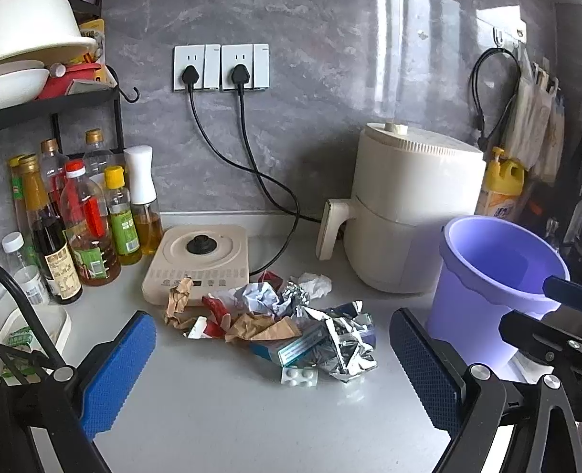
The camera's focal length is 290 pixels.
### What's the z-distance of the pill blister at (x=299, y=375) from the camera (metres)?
0.310 m

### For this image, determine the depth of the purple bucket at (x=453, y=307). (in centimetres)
31.4 cm

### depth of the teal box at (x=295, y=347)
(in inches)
12.7 in

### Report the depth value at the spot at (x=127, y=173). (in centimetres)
46.3 cm

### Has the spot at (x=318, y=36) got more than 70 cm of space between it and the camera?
no

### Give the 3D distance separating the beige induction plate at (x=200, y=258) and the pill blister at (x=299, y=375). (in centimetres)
27.2 cm

